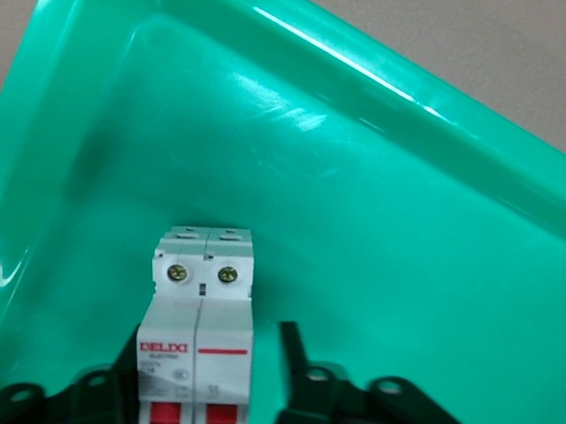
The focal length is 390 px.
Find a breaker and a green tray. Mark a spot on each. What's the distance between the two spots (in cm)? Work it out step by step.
Breaker: at (195, 333), depth ≈ 11.9 cm
Green tray: at (179, 90), depth ≈ 16.4 cm
Offset in the image plane ≈ 8.7 cm
Depth offset = 16.4 - 11.9 = 4.5 cm
Total distance = √(offset in the image plane² + depth offset²) = √(8.7² + 4.5²) = 9.8 cm
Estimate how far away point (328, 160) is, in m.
0.171
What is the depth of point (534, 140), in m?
0.138
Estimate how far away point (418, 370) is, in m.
0.192
